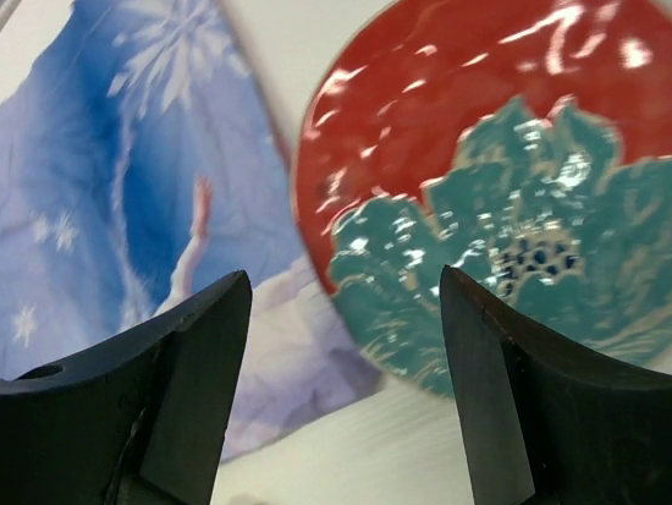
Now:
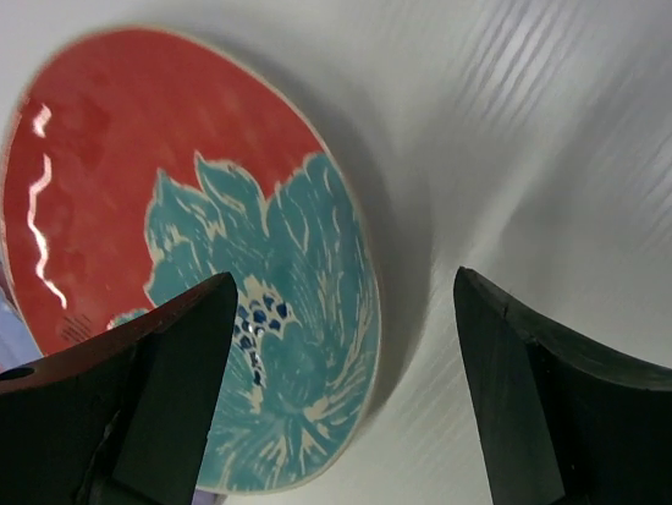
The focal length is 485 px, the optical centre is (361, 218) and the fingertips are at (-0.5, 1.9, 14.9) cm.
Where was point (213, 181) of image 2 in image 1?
[572, 127]
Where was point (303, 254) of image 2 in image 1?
[629, 225]
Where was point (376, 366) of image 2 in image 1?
out of view
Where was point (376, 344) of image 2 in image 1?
out of view
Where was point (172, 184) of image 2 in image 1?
[524, 112]
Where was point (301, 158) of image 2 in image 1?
out of view
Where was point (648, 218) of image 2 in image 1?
out of view
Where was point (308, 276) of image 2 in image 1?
[623, 245]
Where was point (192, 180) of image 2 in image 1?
[548, 117]
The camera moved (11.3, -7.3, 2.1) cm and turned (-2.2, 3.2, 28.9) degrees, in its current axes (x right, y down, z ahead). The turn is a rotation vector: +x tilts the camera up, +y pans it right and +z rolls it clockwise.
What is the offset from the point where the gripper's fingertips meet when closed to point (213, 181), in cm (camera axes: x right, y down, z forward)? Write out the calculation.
Same point in image 1: (572, 127)
Lens distortion: small
Without the rotation = (572, 127) rotated by (2.2, -3.2, -28.9) degrees = (470, 27)
Shift in x = 470 - 213 = 257 px
Pixels from centre = 470 - 361 = 109 px
Depth = (focal length · move right - pixels from centre · move ahead) / shift = (485 · 11.3 - 109 · 2.1) / 257 = (5480.5 - 228.9) / 257 = 5251.6 / 257 = 20.4 cm
Right of the camera = (x - centre x) · depth / focal length = (213 - 361) · 20.4 / 485 = -6.2 cm
Down from the camera = (y - centre y) · depth / focal length = (181 - 218) · 20.4 / 485 = -1.6 cm
Offset = (right, down, depth) - fingertips = (-6.2, -1.6, 20.4) - (-0.5, 1.9, 14.9) = (-5.7, -3.5, 5.5) cm
Would closing now pinch that exact spot? no
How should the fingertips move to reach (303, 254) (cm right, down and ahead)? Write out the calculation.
Same point in image 1: (629, 225)
Lens distortion: small
Without the rotation = (629, 225) rotated by (2.2, -3.2, -28.9) degrees = (563, 86)
Shift in x = 563 - 303 = 260 px
Pixels from centre = 563 - 361 = 202 px
Depth = (focal length · move right - pixels from centre · move ahead) / shift = (485 · 11.3 - 202 · 2.1) / 260 = (5480.5 - 424.2) / 260 = 5056.3 / 260 = 19.4 cm
Right of the camera = (x - centre x) · depth / focal length = (303 - 361) · 19.4 / 485 = -2.3 cm
Down from the camera = (y - centre y) · depth / focal length = (254 - 218) · 19.4 / 485 = 1.4 cm
Offset = (right, down, depth) - fingertips = (-2.3, 1.4, 19.4) - (-0.5, 1.9, 14.9) = (-1.8, -0.5, 4.5) cm
Would closing now pinch that exact spot? no
